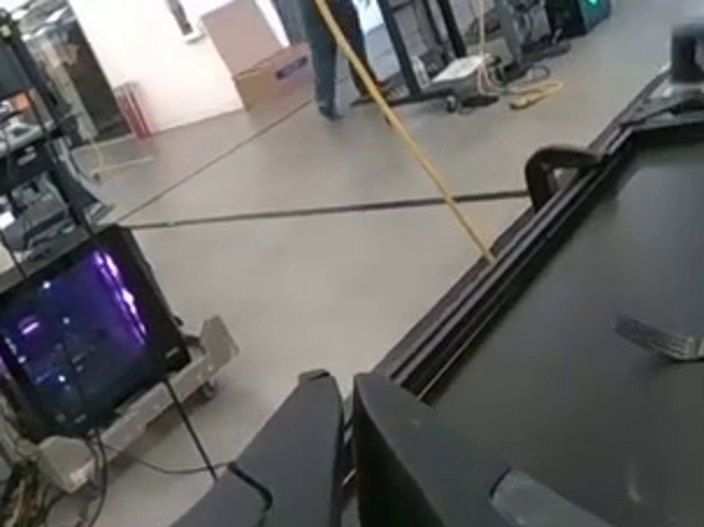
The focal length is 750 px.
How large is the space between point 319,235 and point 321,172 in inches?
38.83

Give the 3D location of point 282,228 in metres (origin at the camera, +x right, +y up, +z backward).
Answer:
(-0.359, 0.174, -3.775)

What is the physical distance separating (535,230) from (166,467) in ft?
5.715

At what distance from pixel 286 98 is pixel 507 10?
2.316m

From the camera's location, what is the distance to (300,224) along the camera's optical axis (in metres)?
3.740

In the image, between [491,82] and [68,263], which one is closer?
[68,263]

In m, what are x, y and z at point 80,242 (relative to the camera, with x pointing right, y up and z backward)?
(-0.812, 0.063, -2.175)

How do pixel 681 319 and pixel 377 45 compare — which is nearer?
pixel 681 319

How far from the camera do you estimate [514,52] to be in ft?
15.198

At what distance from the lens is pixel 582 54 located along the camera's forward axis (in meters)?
4.526

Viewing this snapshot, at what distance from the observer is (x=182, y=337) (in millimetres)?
2397

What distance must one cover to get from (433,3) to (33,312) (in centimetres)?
352.6

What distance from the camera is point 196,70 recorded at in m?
6.117

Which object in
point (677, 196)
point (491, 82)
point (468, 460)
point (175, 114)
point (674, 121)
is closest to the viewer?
point (468, 460)

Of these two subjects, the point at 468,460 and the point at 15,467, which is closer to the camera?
the point at 468,460

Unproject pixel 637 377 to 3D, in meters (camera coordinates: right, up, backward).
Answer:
(0.168, -0.068, -0.461)

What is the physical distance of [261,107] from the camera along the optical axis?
6.369 meters

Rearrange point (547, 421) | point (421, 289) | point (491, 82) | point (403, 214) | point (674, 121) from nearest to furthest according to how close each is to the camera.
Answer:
point (547, 421) → point (674, 121) → point (421, 289) → point (403, 214) → point (491, 82)

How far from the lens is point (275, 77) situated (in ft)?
20.586

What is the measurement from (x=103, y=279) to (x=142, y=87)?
425.6 cm

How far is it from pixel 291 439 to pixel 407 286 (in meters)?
2.587

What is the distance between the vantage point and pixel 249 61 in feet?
20.329

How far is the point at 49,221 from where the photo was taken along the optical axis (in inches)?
107.72
